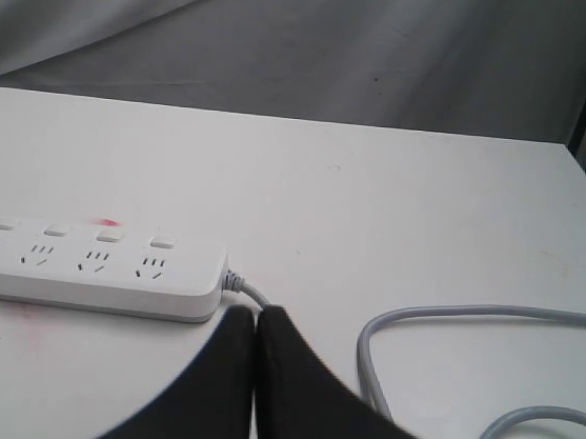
From the lens, the strip is about 38.0 cm away.
To bring the tool in line with the strip, nudge it left.
